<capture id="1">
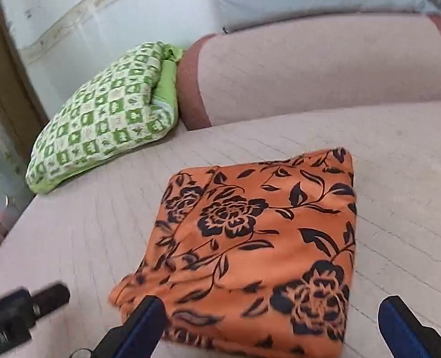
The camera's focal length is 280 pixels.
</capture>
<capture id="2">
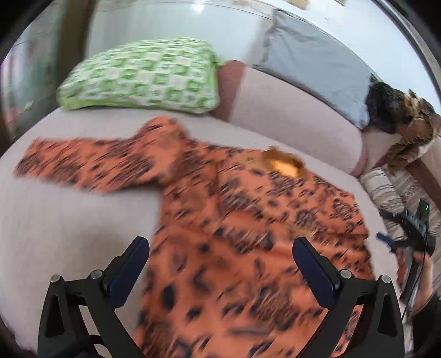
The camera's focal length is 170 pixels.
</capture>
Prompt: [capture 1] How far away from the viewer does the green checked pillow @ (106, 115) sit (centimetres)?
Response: about 66.1 centimetres

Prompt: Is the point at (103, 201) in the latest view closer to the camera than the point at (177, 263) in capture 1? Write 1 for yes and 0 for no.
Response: 1

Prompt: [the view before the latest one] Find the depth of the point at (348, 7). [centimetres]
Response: about 57.1 centimetres

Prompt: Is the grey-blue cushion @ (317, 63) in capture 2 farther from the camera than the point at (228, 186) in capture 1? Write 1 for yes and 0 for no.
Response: 1

